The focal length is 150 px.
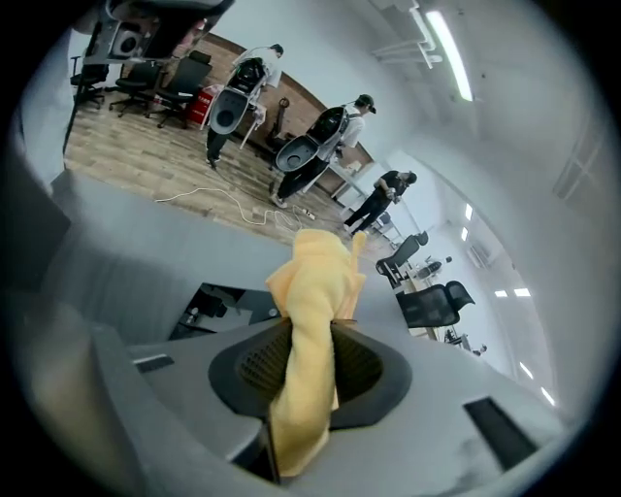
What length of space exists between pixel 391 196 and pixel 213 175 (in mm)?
2543

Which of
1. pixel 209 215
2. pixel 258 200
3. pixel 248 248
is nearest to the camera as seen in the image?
pixel 248 248

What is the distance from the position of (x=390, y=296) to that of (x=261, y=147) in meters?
3.084

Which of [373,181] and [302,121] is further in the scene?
[373,181]

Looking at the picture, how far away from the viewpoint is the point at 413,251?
6.188 ft

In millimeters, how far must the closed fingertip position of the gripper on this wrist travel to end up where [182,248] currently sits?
226

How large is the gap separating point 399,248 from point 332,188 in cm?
240.0

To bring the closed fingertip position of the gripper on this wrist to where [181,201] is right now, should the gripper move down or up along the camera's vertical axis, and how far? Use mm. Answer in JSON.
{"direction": "up", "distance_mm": 426}

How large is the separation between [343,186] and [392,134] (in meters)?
1.656

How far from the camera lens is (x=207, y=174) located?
131.2cm

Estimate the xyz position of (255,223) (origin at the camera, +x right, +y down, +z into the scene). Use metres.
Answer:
(-0.571, -0.221, 1.423)

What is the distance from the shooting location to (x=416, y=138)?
2.318 m

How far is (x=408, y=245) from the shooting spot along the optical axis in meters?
1.767

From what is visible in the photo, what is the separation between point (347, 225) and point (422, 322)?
7.959ft

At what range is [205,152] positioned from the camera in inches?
56.81

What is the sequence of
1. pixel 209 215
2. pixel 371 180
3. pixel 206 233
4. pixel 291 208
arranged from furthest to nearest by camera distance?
1. pixel 371 180
2. pixel 291 208
3. pixel 209 215
4. pixel 206 233

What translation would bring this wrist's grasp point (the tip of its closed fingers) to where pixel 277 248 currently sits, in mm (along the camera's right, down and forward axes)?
(-76, -45, 235)

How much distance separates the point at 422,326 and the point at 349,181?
2.503 meters

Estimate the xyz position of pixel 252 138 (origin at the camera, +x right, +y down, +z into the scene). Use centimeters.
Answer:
(-109.8, -199.5, 225.4)

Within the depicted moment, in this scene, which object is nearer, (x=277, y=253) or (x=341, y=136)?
(x=277, y=253)

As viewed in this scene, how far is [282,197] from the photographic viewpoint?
180.1 cm

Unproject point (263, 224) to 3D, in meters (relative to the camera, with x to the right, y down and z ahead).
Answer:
(-0.510, -0.219, 1.491)

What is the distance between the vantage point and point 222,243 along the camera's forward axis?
252 mm

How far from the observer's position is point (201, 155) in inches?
54.01

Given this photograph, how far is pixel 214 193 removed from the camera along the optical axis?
4.139 feet

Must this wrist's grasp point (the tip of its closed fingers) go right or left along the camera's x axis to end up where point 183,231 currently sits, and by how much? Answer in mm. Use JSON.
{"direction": "left", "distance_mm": 217}

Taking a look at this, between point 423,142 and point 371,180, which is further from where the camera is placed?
point 371,180
